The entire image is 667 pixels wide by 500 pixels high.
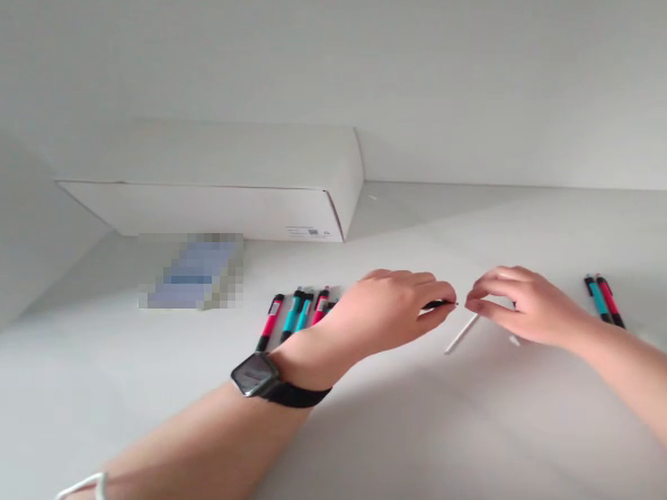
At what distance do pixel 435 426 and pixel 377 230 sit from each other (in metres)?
0.399

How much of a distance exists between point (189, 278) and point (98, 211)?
0.209m

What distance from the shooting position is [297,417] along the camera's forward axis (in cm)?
29.9

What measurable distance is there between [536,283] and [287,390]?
26.1 centimetres

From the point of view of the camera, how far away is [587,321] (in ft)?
0.899

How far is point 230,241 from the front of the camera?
22.97 inches

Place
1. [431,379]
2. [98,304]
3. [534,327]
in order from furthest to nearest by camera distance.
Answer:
[98,304] → [431,379] → [534,327]

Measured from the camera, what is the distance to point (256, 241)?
61.7 centimetres

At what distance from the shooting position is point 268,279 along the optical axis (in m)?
0.574

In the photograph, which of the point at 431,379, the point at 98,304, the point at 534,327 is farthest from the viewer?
the point at 98,304

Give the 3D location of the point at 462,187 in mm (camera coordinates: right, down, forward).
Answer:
(239, -157, 647)

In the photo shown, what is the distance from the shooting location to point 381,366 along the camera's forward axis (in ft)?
1.282

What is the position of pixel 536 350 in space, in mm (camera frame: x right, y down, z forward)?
(232, 153, 347)

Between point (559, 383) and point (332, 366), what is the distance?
244 millimetres

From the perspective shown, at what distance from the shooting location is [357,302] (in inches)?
12.79

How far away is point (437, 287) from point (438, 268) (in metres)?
0.179

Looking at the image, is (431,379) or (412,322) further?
(431,379)

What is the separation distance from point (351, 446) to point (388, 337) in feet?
0.534

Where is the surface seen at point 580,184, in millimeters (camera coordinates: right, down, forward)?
(459, -172, 591)

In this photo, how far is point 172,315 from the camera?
0.522 metres

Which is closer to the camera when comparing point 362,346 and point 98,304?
point 362,346

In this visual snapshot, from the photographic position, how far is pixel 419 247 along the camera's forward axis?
549 mm
